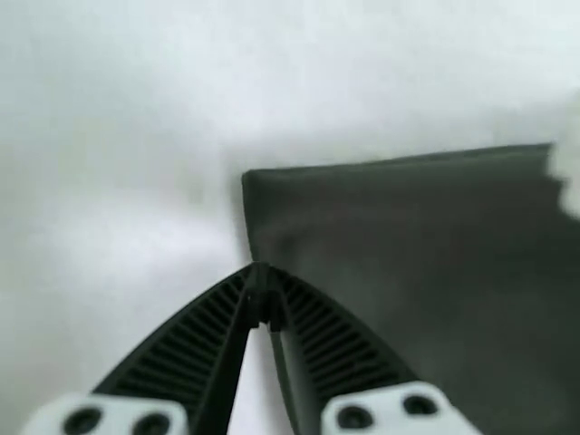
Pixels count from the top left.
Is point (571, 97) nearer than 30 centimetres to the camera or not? yes
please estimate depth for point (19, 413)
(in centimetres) approx. 18.9 centimetres
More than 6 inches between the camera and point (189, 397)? no
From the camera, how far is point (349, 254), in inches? approx. 5.8 inches
